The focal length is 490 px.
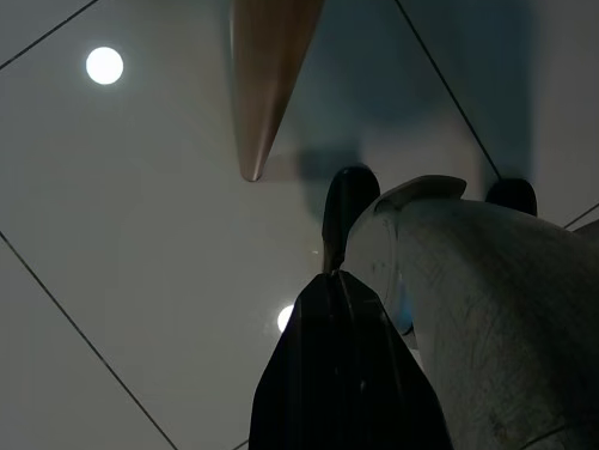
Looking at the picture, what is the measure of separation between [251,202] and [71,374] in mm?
341

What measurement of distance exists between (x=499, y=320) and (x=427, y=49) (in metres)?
0.511

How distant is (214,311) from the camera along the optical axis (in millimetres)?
642

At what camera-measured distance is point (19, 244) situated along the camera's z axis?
0.621 m

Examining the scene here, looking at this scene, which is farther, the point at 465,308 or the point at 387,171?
the point at 387,171

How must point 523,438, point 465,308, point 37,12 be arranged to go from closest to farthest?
point 523,438, point 465,308, point 37,12

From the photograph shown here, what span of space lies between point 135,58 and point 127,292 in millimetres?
293

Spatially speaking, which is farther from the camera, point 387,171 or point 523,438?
point 387,171

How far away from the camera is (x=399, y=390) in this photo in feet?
0.243

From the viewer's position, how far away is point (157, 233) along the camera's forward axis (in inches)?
24.43

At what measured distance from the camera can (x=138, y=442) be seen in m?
0.675

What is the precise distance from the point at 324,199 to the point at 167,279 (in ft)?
0.747

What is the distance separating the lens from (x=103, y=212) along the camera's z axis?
61.5 cm

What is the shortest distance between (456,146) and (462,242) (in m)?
0.458

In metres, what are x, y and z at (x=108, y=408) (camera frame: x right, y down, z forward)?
(-0.262, 0.252, 0.664)

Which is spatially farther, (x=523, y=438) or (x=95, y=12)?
(x=95, y=12)

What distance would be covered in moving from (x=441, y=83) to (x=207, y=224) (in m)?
0.337

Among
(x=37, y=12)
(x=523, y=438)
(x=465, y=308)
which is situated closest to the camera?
(x=523, y=438)

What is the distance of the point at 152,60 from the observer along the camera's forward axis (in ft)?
1.898

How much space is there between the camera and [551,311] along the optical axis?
13.3cm

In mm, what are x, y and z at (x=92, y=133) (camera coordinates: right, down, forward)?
(-252, -112, 596)

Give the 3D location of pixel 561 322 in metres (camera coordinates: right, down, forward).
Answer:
(0.070, 0.026, 0.130)

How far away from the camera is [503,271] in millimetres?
155
